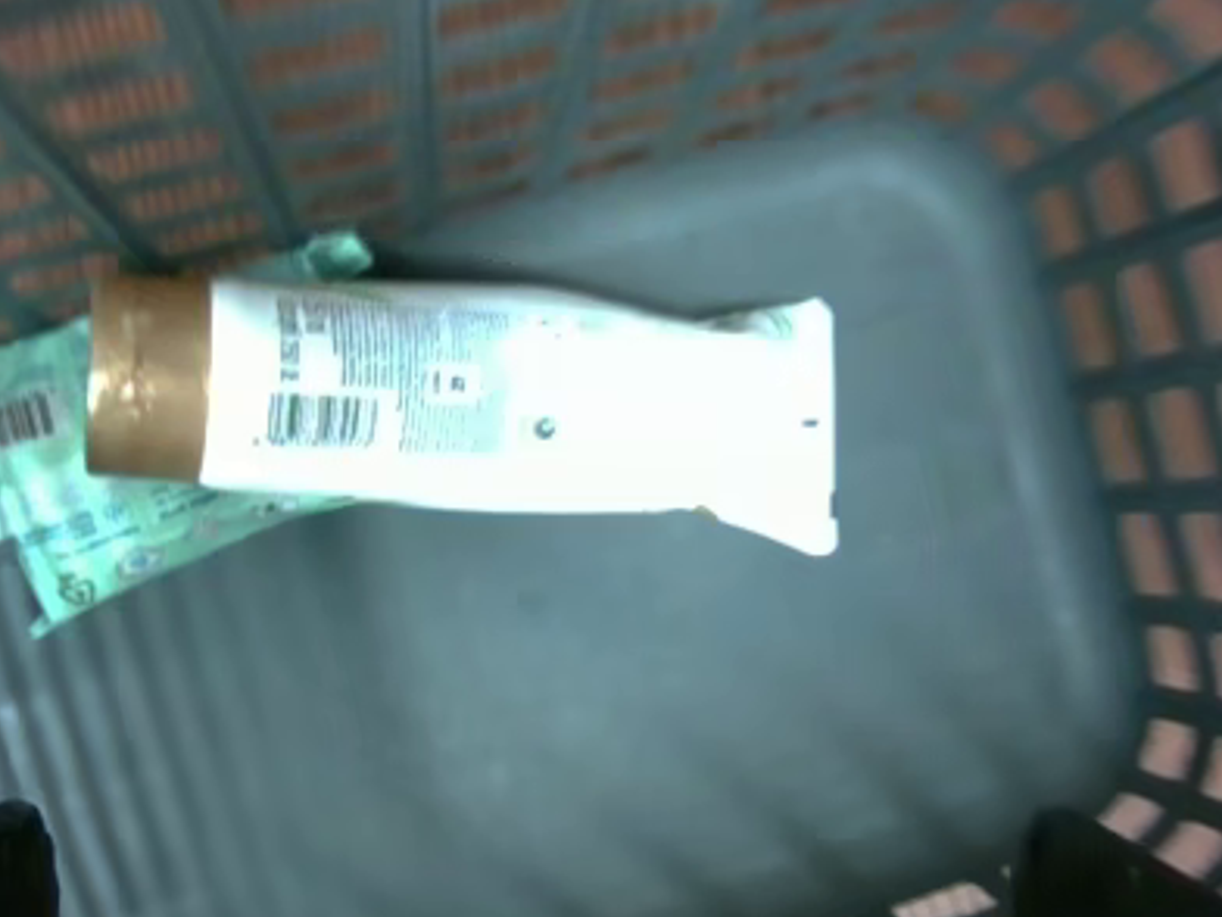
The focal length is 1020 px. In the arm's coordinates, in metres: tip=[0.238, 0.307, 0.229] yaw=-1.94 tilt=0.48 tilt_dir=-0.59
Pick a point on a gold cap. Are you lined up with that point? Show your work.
Gold cap: at (154, 310)
Spot straight below the gripper: (436, 622)
Gap right in the picture: about -0.065 m
Gap up in the picture: about 0.076 m
Picture right, in the arm's axes = (cos(yaw), sin(yaw)) = (cos(-1.94), sin(-1.94)) = (-0.361, -0.933)
Picture up, in the arm's axes = (-sin(yaw), cos(yaw)) = (0.933, -0.361)
Move = gap right * picture right + gap up * picture up = -0.065 * (-0.361, -0.933) + 0.076 * (0.933, -0.361) = (0.094, 0.033) m
Target = tip + move = (0.238, 0.307) + (0.094, 0.033) = (0.332, 0.340) m
Distance to move = sqrt(0.094^2 + 0.033^2) = 0.100 m
Lined up (within 0.02 m)? 0.100 >= 0.02, so no
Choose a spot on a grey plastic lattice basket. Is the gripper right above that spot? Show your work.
Grey plastic lattice basket: at (540, 787)
Spot straight below the gripper: (436, 622)
Gap right in the picture: about 0.032 m
Gap up in the picture: about -0.050 m
Picture right, in the arm's axes = (cos(yaw), sin(yaw)) = (cos(-1.94), sin(-1.94)) = (-0.361, -0.933)
Picture up, in the arm's axes = (-sin(yaw), cos(yaw)) = (0.933, -0.361)
Move = gap right * picture right + gap up * picture up = 0.032 * (-0.361, -0.933) + (-0.050) * (0.933, -0.361) = (-0.058, -0.012) m
Target = tip + move = (0.238, 0.307) + (-0.058, -0.012) = (0.180, 0.295) m
Distance to move = sqrt((-0.058)^2 + (-0.012)^2) = 0.059 m
Lined up (within 0.02 m)? 0.059 >= 0.02, so no
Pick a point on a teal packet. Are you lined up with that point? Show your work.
Teal packet: at (104, 531)
Spot straight below the gripper: (436, 622)
Gap right in the picture: about -0.086 m
Gap up in the picture: about 0.027 m
Picture right, in the arm's axes = (cos(yaw), sin(yaw)) = (cos(-1.94), sin(-1.94)) = (-0.361, -0.933)
Picture up, in the arm's axes = (-sin(yaw), cos(yaw)) = (0.933, -0.361)
Move = gap right * picture right + gap up * picture up = -0.086 * (-0.361, -0.933) + 0.027 * (0.933, -0.361) = (0.056, 0.070) m
Target = tip + move = (0.238, 0.307) + (0.056, 0.070) = (0.294, 0.377) m
Distance to move = sqrt(0.056^2 + 0.070^2) = 0.090 m
Lined up (within 0.02 m)? 0.090 >= 0.02, so no
